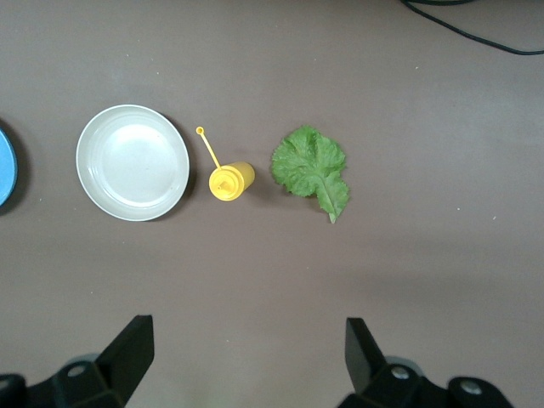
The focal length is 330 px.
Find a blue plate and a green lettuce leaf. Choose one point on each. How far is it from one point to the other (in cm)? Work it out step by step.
Blue plate: pixel (8, 161), depth: about 57.7 cm
Green lettuce leaf: pixel (308, 161), depth: about 55.7 cm
Difference across the image: about 52.9 cm
Depth difference = 57.7 - 55.7 = 2.0 cm
Total distance = sqrt(difference across the image^2 + depth difference^2) = sqrt(52.9^2 + 2.0^2) = 52.9 cm
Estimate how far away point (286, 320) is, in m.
0.621
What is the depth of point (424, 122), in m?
0.547
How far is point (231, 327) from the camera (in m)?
0.629
